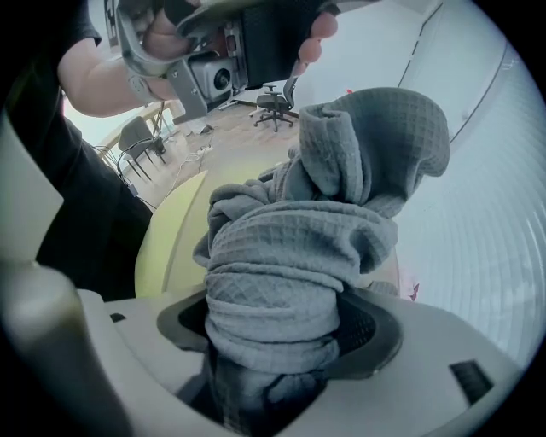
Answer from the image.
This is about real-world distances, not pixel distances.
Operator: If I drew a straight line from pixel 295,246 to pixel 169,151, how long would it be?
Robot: Around 9.1 feet
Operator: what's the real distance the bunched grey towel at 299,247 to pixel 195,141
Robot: Around 8.5 feet
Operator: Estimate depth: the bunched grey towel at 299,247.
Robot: Around 0.3 feet
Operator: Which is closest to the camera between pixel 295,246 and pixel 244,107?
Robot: Pixel 295,246
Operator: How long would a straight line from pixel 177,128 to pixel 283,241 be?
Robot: Around 11.5 feet
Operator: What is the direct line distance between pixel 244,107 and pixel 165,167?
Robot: Around 7.7 feet
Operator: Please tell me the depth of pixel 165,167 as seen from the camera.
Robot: Around 5.2 feet
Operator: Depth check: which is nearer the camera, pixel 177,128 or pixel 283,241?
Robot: Pixel 283,241
